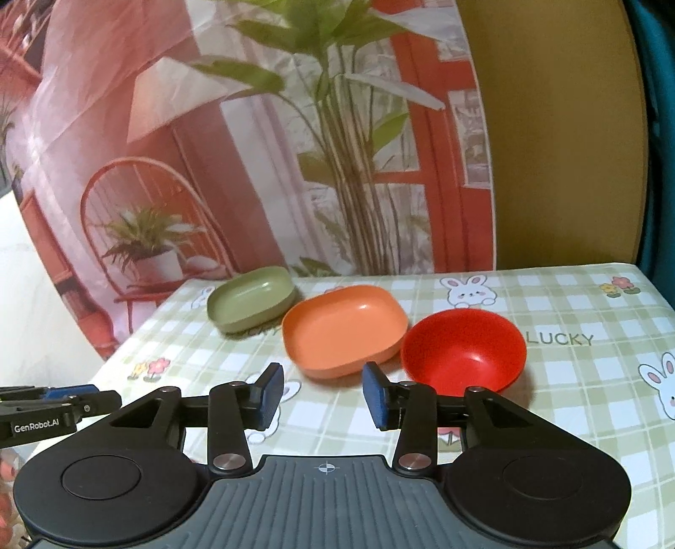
The distance between the camera and the spot at (x=325, y=364) comes out to 0.370m.
The spot at (x=247, y=349) is at a depth of 0.436m.
Looking at the spot at (x=114, y=231) and the spot at (x=584, y=309), what sits nearer the lens is the spot at (x=584, y=309).
